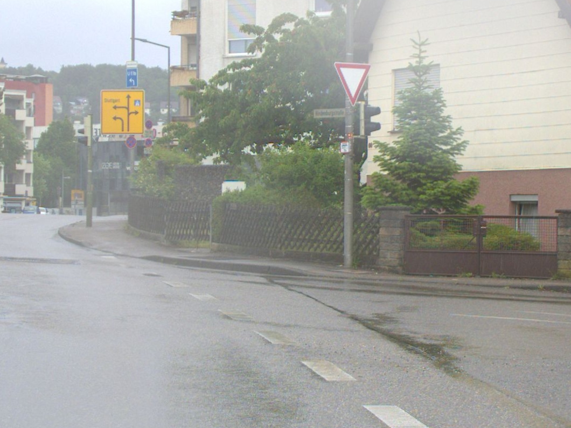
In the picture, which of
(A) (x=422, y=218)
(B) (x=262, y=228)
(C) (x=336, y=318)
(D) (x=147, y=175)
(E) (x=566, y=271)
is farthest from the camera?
(D) (x=147, y=175)

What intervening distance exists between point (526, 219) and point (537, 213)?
263mm

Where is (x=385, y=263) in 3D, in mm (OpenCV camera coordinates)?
(1715, 841, 31599)

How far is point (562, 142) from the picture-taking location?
33759 mm

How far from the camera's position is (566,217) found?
29.3 m

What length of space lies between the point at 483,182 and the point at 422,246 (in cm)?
168

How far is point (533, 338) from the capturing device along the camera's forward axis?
59.4 feet

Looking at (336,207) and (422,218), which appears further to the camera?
(336,207)

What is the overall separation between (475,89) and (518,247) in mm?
5314

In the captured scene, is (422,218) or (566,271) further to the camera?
(422,218)

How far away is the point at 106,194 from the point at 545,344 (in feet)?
113

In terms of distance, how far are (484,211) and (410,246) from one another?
1.62 meters

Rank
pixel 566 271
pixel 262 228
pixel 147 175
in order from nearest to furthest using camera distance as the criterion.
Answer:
1. pixel 566 271
2. pixel 262 228
3. pixel 147 175

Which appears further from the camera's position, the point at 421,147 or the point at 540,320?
the point at 421,147

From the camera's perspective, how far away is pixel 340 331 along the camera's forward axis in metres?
18.6

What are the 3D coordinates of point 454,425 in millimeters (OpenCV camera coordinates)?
(1089, 1350, 11901)

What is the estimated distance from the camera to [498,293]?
26169mm

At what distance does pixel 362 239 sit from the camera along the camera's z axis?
31.7 metres

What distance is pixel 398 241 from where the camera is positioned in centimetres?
3130

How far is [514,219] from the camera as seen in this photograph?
34963 millimetres

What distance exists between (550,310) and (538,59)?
12.9 m

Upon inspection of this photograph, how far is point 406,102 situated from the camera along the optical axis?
126 feet

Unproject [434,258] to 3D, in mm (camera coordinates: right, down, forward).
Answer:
(2491, 736, 30816)
